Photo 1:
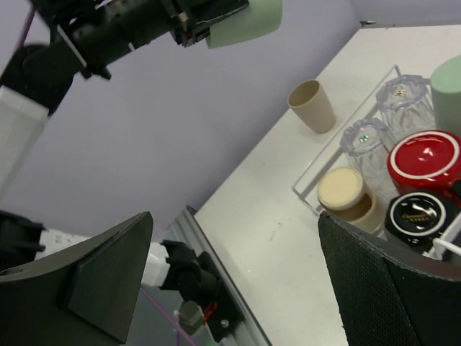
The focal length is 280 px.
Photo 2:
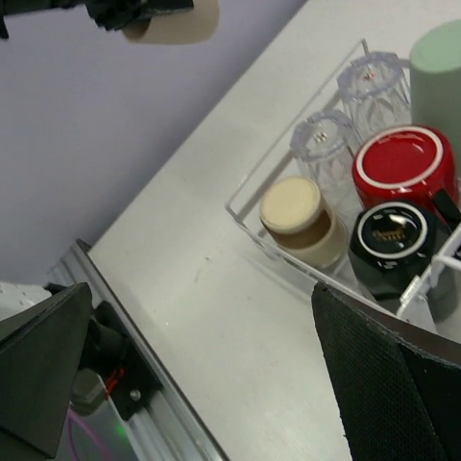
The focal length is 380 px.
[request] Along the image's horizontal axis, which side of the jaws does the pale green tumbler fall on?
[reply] Right.
